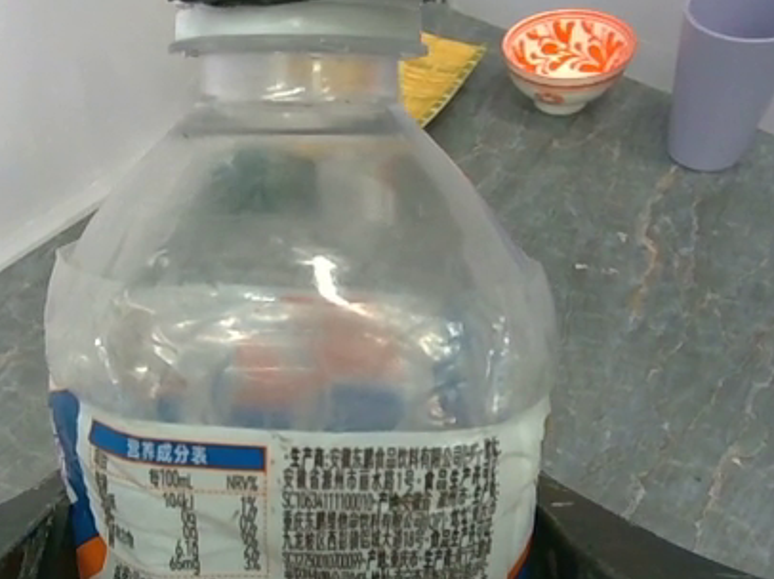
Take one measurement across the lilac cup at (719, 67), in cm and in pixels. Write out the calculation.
Physical size ≈ 7.9 cm
Edges: (679, 48), (773, 94)
Apparent size = √((773 − 679)² + (94 − 48)²) = 105 px
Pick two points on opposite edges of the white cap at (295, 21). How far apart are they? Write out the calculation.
Physical size ≈ 3.2 cm
Edges: (176, 21), (420, 21)
Apparent size = 420 − 176 = 244 px
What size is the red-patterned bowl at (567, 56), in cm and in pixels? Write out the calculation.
Physical size ≈ 11.2 cm
Edges: (519, 86), (616, 19)
Apparent size = √((616 − 519)² + (86 − 19)²) = 118 px
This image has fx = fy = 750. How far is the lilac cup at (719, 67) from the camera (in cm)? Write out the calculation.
Distance = focal length × physical size / apparent size = 750 × 7.9 / 105 = 56.4 cm
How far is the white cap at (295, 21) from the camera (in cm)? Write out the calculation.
Distance = focal length × physical size / apparent size = 750 × 3.2 / 244 = 9.8 cm
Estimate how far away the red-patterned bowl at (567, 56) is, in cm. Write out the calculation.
Distance = focal length × physical size / apparent size = 750 × 11.2 / 118 = 71.2 cm
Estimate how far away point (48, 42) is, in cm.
63.1
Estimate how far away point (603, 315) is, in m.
0.55
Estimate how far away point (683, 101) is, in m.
0.60
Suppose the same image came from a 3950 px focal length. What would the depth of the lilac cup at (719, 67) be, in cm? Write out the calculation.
Distance = focal length × physical size / apparent size = 3950 × 7.9 / 105 = 297.2 cm
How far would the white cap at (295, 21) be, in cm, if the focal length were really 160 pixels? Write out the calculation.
Distance = focal length × physical size / apparent size = 160 × 3.2 / 244 = 2.1 cm
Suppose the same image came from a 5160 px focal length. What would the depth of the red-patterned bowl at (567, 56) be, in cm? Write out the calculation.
Distance = focal length × physical size / apparent size = 5160 × 11.2 / 118 = 489.8 cm
